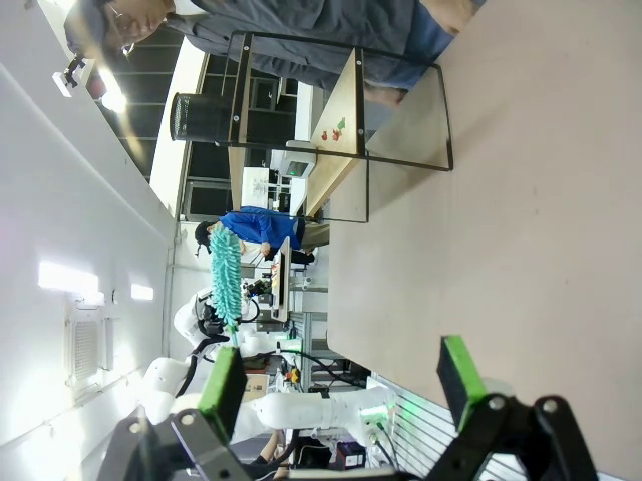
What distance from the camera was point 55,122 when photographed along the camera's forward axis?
188.1 cm

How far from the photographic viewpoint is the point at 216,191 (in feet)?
16.164

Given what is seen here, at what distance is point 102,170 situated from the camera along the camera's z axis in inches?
108.15

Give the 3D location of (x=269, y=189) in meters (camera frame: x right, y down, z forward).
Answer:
(-0.699, -0.781, 4.750)

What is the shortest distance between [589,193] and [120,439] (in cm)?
38.3

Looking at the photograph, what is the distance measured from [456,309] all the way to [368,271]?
40.5 cm

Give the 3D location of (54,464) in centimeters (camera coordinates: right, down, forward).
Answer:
(-191.9, 155.5, 172.5)

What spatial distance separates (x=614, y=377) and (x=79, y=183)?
3122 mm

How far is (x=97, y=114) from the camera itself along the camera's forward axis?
8.099 ft

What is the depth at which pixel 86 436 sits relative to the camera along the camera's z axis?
7.676 ft

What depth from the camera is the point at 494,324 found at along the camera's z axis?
41.5 centimetres

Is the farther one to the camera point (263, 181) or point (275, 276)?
point (263, 181)

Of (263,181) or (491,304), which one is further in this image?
(263,181)

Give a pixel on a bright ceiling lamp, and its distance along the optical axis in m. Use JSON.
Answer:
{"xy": [110, 101], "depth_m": 4.396}

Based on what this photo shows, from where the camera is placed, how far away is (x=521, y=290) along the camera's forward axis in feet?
1.220

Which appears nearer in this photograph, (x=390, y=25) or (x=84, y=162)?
(x=390, y=25)

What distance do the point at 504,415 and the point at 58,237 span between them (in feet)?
9.340

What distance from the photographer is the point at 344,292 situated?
1098 mm
